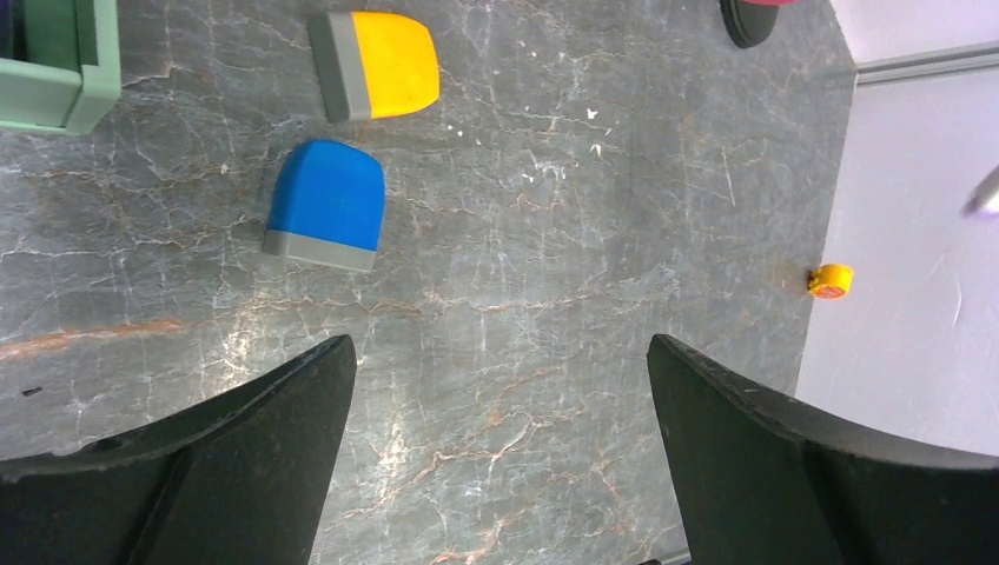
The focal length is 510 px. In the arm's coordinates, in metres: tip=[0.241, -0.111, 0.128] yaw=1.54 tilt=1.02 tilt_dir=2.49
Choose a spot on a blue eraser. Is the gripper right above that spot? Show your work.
Blue eraser: pixel (328, 212)
Spot straight below the gripper: (323, 302)
Error right in the picture ≈ -0.006 m
Error up in the picture ≈ 0.041 m
Picture right, in the arm's axes = (cos(yaw), sin(yaw)) = (cos(1.54), sin(1.54)) = (0.031, 1.000)
Picture up, in the arm's axes = (-sin(yaw), cos(yaw)) = (-1.000, 0.031)
Move = error right × picture right + error up × picture up = -0.006 × (0.031, 1.000) + 0.041 × (-1.000, 0.031) = (-0.041, -0.005) m
Target = tip + move = (0.241, -0.111) + (-0.041, -0.005) = (0.200, -0.116) m
Length of the move = √((-0.041)² + (-0.005)²) = 0.041 m
Lined up (within 0.02 m)? 0.041 ≥ 0.02, so no
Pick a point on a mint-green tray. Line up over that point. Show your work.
Mint-green tray: pixel (64, 87)
Spot straight below the gripper: (323, 302)
Error right in the picture ≈ -0.090 m
Error up in the picture ≈ 0.065 m
Picture right, in the arm's axes = (cos(yaw), sin(yaw)) = (cos(1.54), sin(1.54)) = (0.031, 1.000)
Picture up, in the arm's axes = (-sin(yaw), cos(yaw)) = (-1.000, 0.031)
Move = error right × picture right + error up × picture up = -0.090 × (0.031, 1.000) + 0.065 × (-1.000, 0.031) = (-0.068, -0.088) m
Target = tip + move = (0.241, -0.111) + (-0.068, -0.088) = (0.173, -0.199) m
Length of the move = √((-0.068)² + (-0.088)²) = 0.111 m
Lined up before the move (within 0.02 m)? 0.111 ≥ 0.02, so no
